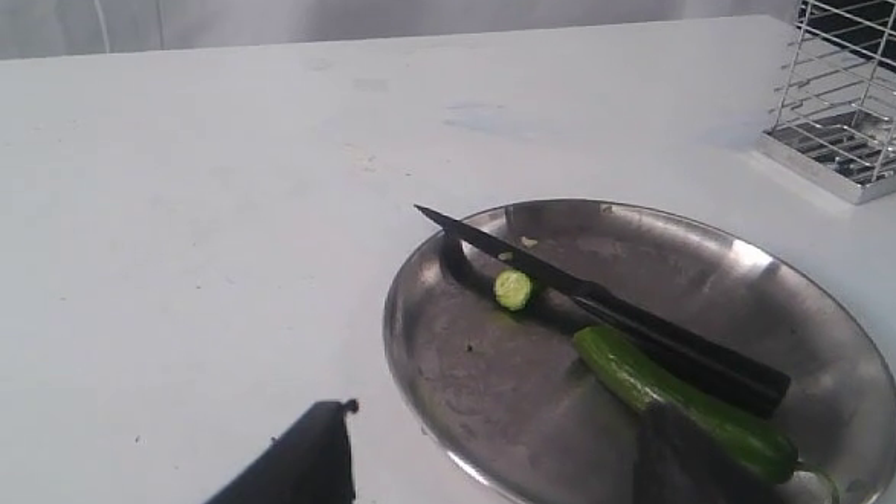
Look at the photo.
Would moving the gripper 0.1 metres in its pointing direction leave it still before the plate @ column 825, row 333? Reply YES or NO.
YES.

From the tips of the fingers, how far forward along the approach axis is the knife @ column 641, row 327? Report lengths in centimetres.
Approx. 23.5 centimetres.

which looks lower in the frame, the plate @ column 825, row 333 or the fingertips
The fingertips.

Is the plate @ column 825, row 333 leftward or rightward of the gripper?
Right.

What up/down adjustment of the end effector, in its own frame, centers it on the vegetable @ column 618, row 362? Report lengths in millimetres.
Down: 94 millimetres.

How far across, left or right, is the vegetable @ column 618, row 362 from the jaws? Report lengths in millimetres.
Right: 59 millimetres.

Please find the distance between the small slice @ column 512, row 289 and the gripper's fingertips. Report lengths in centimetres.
Approx. 27.5 centimetres.

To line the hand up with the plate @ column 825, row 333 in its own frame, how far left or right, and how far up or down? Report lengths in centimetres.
Right: 17.1 centimetres, down: 10.1 centimetres.

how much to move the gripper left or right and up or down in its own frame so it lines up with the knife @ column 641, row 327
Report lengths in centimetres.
Right: 7.5 centimetres, down: 9.2 centimetres.

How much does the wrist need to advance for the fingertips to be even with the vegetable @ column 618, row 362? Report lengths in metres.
Approx. 0.201 metres.

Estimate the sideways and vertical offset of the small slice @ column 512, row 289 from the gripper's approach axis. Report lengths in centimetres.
Right: 1.2 centimetres, down: 8.3 centimetres.

